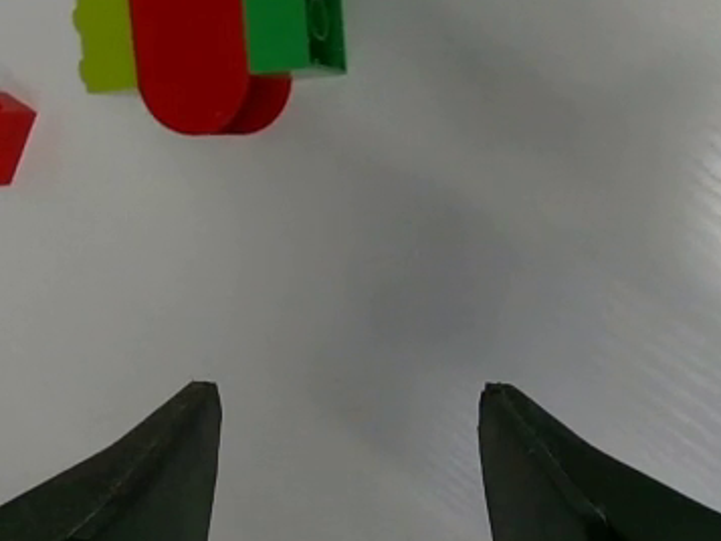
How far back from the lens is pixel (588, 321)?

23.8 cm

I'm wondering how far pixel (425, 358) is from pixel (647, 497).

16.8 cm

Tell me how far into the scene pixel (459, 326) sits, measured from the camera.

25.2 cm

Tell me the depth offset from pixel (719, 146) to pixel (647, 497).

-12.8 cm

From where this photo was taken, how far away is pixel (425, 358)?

25.7 cm

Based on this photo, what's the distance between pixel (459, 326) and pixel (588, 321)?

4.0 cm

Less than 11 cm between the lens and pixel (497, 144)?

no

